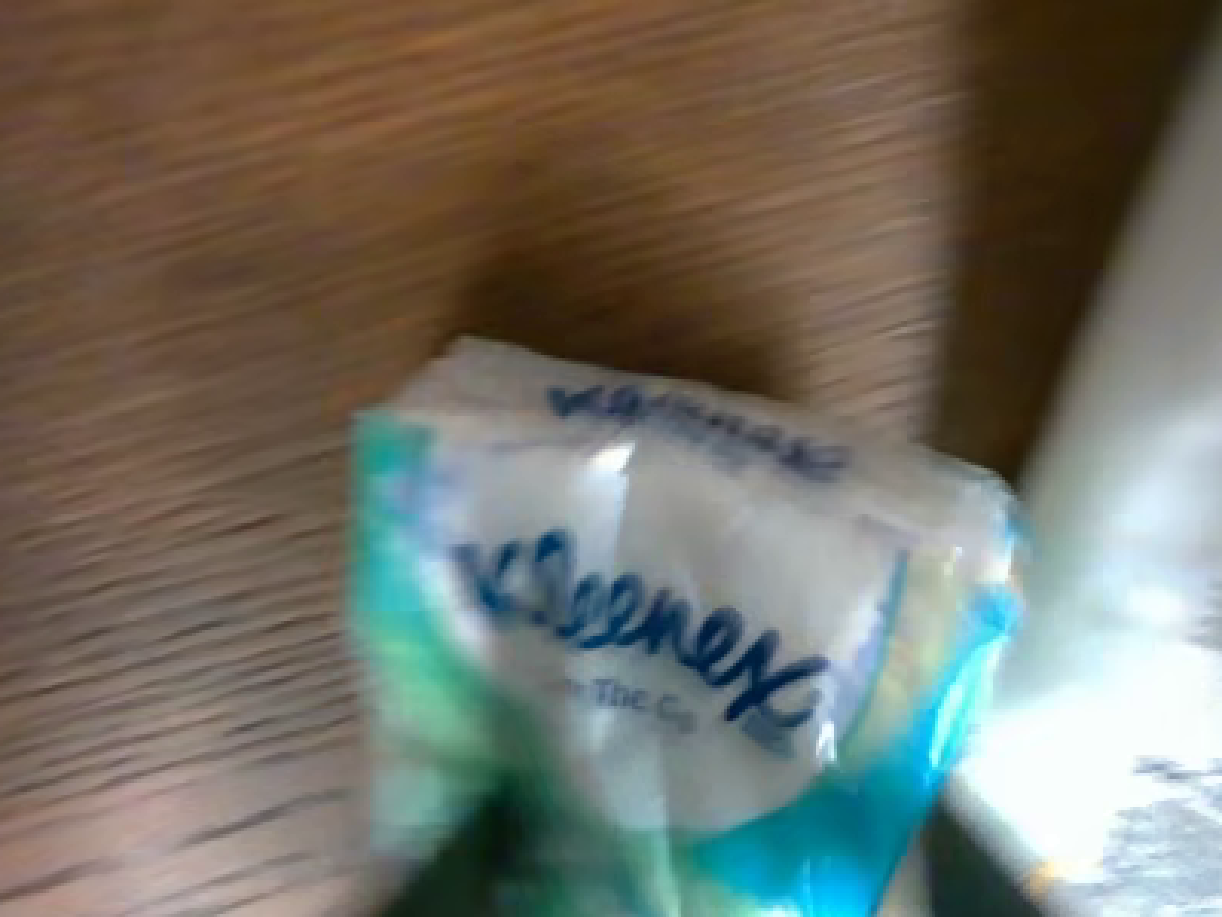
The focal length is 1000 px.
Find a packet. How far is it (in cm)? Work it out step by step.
Position in the image: (688, 585)
Endpoints: (370, 677), (981, 700)
Span in pixels = √((981 − 370)² + (700 − 677)²) = 611 px
Real span ≈ 4.8 cm
Distance = focal length × real span ÷ span in pixels = 1000 × 4.8 ÷ 611 = 7.9 cm
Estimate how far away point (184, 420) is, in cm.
9.3
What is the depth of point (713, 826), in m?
0.076
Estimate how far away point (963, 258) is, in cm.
10.1
